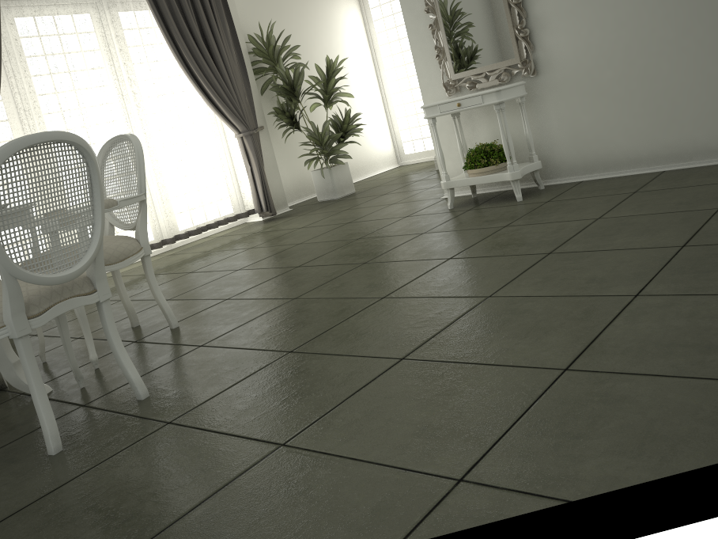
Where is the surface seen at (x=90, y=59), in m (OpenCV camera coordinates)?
(-2.35, -1.83, 6.00)

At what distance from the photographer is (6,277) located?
2339 mm

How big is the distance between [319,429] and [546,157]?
3.63m

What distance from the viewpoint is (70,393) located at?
10.2ft

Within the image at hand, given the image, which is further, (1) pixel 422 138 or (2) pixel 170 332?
(1) pixel 422 138

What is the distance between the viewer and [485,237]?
13.2 ft

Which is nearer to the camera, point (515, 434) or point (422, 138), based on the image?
point (515, 434)

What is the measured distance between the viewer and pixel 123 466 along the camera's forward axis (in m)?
2.23

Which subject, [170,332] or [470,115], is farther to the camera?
[470,115]

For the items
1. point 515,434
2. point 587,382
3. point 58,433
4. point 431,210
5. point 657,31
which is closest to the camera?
point 515,434

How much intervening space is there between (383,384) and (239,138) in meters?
5.14

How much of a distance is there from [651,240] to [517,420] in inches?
64.5

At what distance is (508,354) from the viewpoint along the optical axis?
2293 millimetres

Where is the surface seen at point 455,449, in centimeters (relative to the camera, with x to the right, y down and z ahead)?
(24, 45, 180)

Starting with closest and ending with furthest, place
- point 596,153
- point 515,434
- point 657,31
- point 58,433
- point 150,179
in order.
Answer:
point 515,434 < point 58,433 < point 657,31 < point 596,153 < point 150,179

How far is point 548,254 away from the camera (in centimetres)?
332

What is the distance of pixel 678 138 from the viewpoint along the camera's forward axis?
4497 millimetres

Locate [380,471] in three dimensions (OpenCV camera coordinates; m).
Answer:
(0.05, 0.49, 1.80)

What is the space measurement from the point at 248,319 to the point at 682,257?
203cm

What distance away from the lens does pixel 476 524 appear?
1.49 meters

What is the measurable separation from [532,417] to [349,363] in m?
0.88

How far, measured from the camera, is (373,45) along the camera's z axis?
9297mm

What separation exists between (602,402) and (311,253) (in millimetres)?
3223
